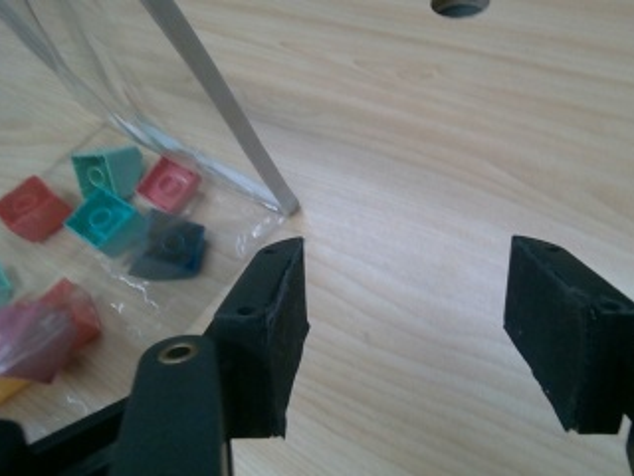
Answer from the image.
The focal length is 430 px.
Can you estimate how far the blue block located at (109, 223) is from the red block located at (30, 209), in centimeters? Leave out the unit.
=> 7.1
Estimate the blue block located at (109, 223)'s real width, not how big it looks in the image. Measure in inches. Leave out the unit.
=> 1.5
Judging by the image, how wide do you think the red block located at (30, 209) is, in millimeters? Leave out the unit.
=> 37
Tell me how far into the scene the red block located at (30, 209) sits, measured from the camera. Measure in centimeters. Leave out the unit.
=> 27.6
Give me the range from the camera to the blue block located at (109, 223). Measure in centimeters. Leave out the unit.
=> 25.1
